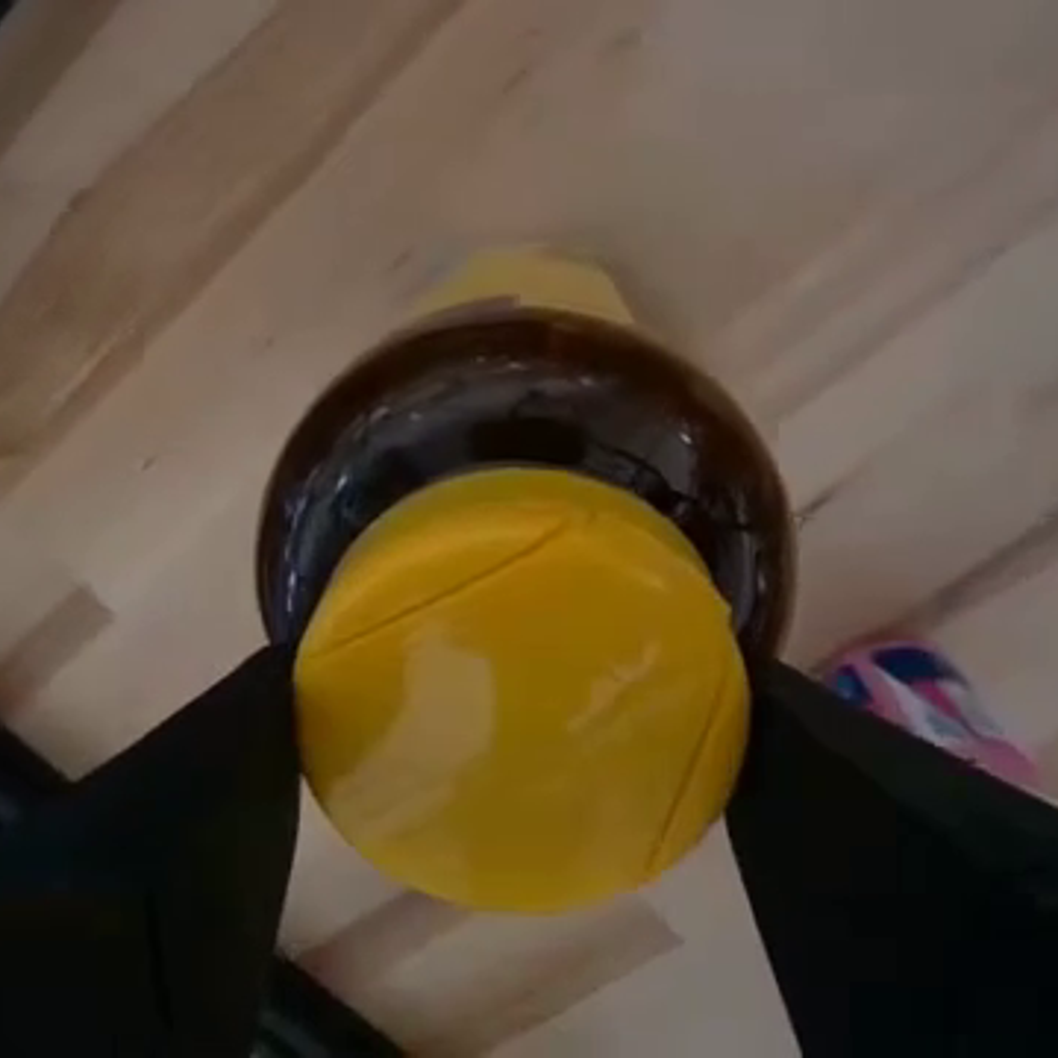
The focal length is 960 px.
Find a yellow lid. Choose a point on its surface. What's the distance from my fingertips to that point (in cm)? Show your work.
Where the fingertips would meet: pixel (521, 705), depth ≈ 11.0 cm
Yellow lid: pixel (521, 677), depth ≈ 8.8 cm
Forward = object depth - fingertip depth = 8.8 - 11.0 = -2.2 cm
Right of the fingertips ≈ -0.2 cm
Down from the fingertips ≈ -0.6 cm
Distance = sqrt(forward^2 + right^2 + down^2) = sqrt((-2.2)^2 + (-0.2)^2 + (-0.6)^2) = 2.3 cm
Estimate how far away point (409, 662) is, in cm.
8.8
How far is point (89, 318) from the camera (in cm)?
22.2
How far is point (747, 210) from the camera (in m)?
0.199
